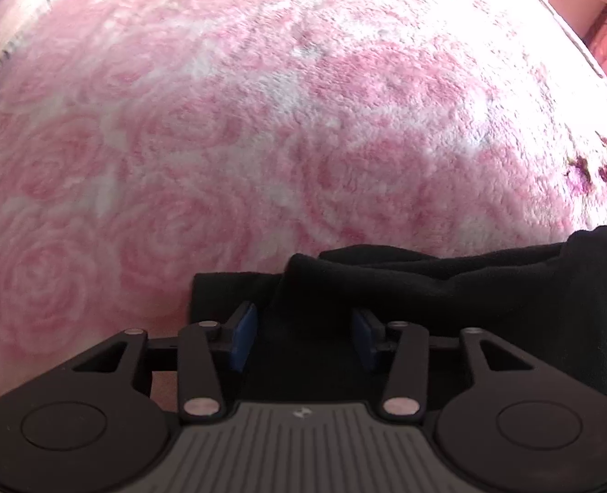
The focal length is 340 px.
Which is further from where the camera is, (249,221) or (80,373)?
(249,221)

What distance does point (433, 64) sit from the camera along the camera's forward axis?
0.231m

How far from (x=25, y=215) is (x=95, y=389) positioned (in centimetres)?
20.7

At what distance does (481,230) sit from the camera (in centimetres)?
18.2

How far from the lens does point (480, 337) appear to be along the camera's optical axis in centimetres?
8.9

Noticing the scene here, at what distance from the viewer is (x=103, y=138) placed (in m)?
0.210

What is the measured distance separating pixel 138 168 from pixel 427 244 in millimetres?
185

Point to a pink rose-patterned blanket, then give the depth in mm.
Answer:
(263, 118), 207 mm

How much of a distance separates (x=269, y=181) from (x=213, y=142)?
48mm

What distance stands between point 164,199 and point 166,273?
4.6 centimetres

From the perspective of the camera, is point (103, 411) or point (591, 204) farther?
point (591, 204)

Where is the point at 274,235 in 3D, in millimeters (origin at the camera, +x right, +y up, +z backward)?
(-16, 6, -184)

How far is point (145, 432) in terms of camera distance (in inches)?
2.04

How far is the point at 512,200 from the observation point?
189mm

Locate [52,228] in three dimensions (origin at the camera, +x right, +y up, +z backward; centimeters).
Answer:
(-16.9, 1.1, -18.4)

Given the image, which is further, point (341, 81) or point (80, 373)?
point (341, 81)

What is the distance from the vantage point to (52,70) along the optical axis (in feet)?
0.844

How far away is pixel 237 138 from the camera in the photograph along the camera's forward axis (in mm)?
203
